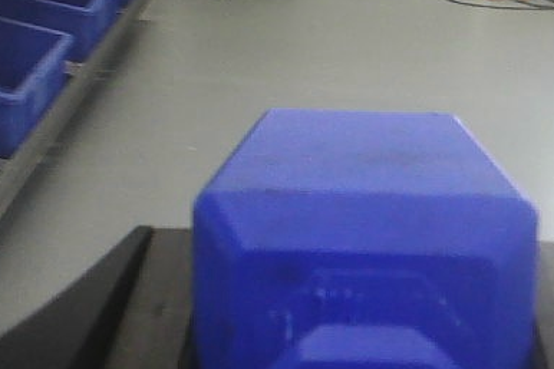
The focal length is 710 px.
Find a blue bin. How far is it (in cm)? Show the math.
Pixel: (365, 240)
Endpoints: (194, 310), (533, 310)
Size in pixels = 533 - 194 = 339 px
True size ≈ 4.1 cm
Distance = focal length * true size / size in pixels = 710 * 4.1 / 339 = 8.6 cm
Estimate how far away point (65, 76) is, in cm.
183.6
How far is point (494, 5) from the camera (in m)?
3.24
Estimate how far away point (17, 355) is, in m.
0.08
